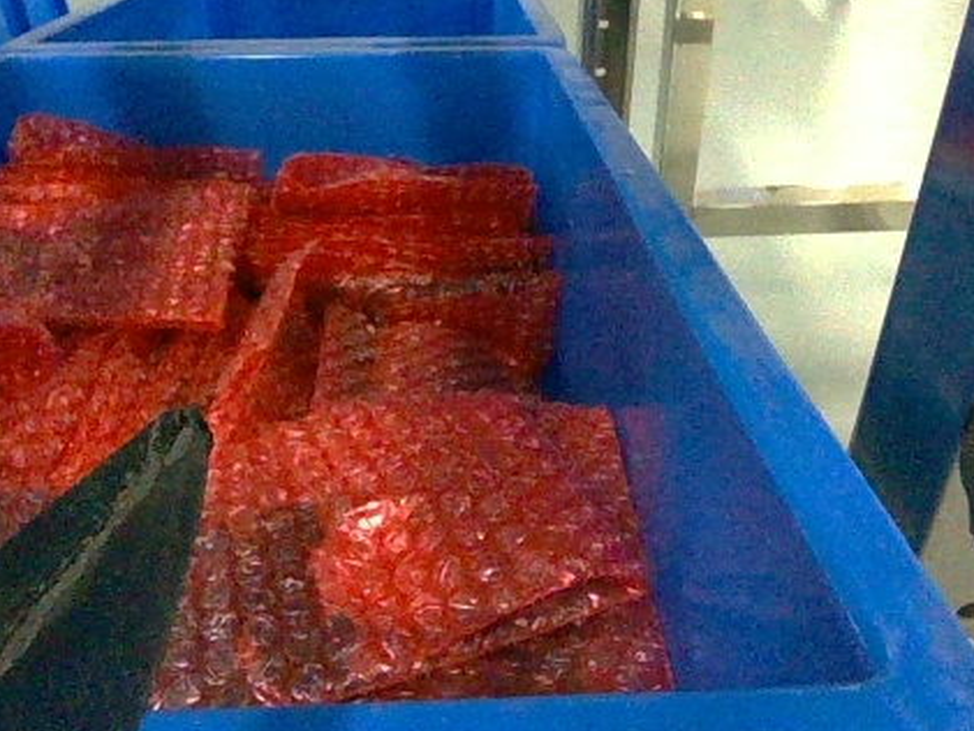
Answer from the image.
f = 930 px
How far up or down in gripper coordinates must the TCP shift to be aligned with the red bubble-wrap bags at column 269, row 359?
down: 0.148 meters

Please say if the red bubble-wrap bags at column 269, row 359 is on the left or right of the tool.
left

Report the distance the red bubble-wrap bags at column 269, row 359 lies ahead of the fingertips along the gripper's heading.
0.206 meters

